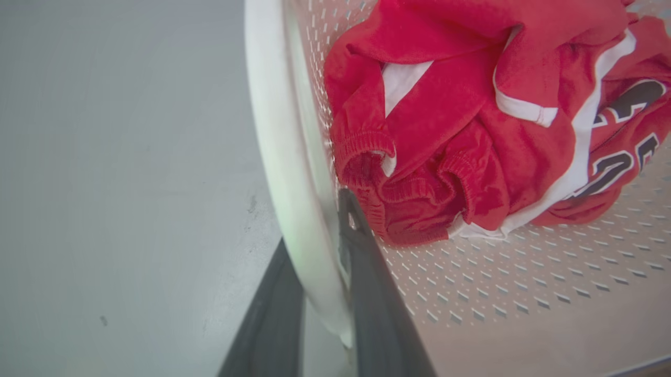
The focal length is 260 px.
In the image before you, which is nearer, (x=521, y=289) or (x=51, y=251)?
(x=521, y=289)

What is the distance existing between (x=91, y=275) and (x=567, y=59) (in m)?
0.548

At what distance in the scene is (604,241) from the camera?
17.6 cm

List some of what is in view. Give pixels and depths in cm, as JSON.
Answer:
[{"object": "jersey", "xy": [471, 131], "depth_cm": 18.4}]

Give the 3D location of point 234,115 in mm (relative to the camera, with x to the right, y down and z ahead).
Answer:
(-114, -75, 295)

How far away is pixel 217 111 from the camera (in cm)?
29.4

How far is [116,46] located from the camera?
0.287 meters

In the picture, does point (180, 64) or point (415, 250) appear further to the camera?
point (180, 64)

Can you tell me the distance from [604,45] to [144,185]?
44.7cm

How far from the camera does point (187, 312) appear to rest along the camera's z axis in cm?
32.9

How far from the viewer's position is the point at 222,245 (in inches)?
12.38

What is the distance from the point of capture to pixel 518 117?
0.169 m

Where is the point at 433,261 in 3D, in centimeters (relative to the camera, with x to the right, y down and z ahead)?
(7.6, 6.2, 19.4)

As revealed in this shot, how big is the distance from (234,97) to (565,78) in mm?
300

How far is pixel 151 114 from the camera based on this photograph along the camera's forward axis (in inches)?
11.68

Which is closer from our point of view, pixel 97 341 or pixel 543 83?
pixel 543 83

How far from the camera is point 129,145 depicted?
0.992 ft

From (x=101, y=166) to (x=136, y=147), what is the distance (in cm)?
5.5
